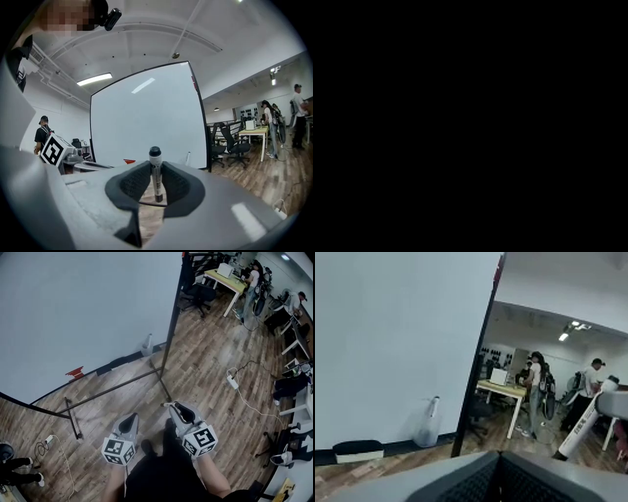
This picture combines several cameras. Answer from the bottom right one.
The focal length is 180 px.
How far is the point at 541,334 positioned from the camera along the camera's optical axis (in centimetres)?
428.9

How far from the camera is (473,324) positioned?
0.605m

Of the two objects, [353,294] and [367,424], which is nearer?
[353,294]

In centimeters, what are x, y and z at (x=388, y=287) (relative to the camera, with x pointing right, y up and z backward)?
(-20.2, 20.7, -37.6)

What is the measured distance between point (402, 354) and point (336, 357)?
15.9 centimetres

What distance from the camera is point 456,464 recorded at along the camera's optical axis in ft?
0.306

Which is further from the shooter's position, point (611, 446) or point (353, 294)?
point (611, 446)

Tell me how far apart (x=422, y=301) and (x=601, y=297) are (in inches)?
116.88

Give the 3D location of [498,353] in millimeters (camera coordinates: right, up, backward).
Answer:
(690, 623, -4491)

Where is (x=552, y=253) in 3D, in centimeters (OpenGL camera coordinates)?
(131.7, 209.8, -237.7)

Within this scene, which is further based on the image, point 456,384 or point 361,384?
point 456,384

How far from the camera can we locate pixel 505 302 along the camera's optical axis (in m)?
2.731

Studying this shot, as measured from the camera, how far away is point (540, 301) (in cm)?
252.1

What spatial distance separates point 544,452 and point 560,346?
2.842 m

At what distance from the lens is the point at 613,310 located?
6.991 feet

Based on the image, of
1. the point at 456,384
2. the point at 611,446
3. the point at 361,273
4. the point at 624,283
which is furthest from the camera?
the point at 611,446

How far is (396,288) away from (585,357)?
4.706 metres

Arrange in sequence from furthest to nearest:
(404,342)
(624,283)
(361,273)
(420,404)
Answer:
(624,283), (420,404), (404,342), (361,273)

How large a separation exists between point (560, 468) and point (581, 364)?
4.799 m

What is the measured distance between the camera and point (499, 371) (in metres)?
3.006

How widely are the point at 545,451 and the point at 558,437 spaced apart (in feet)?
2.849

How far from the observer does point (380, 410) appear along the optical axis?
0.449 m

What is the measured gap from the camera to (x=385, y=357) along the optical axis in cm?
42.5
